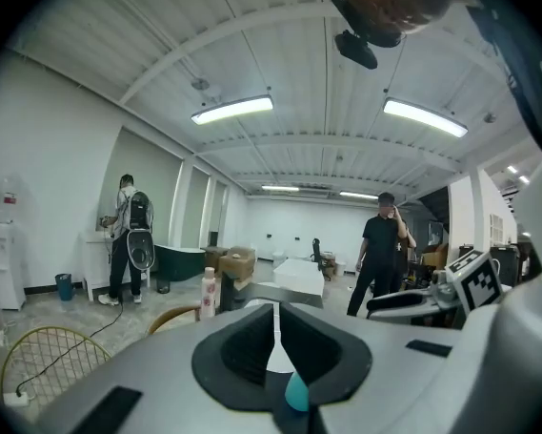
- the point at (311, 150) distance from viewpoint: 2.75 meters
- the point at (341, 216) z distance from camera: 4.48 meters
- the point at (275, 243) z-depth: 4.89 meters
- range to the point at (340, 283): 3.39 meters
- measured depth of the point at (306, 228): 4.70 meters
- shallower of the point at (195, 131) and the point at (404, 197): The point at (195, 131)
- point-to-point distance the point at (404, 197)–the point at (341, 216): 2.17 meters
